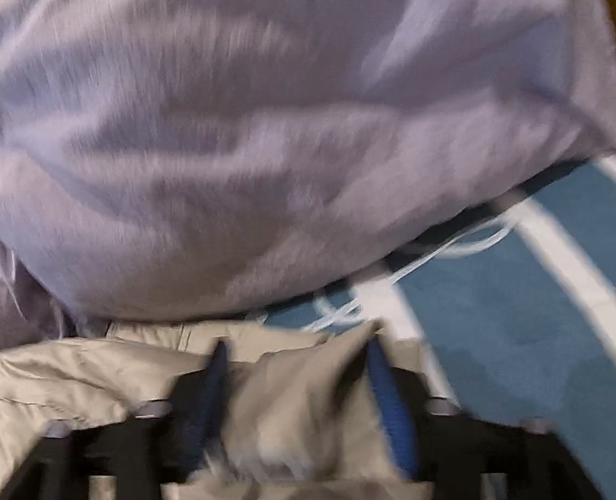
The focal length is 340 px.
What's the depth of the surface at (506, 84) in this frame?
=> Roughly 18.1 centimeters.
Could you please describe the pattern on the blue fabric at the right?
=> It has broad white stripes running diagonally across it.
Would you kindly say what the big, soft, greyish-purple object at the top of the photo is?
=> It looks like a pillow.
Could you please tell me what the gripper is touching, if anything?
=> Beige fabric
The blue striped cover at (572, 341) — depth?
=> Roughly 14.6 centimeters.
what depth is the surface at (361, 95) at
=> Roughly 18.2 centimeters.
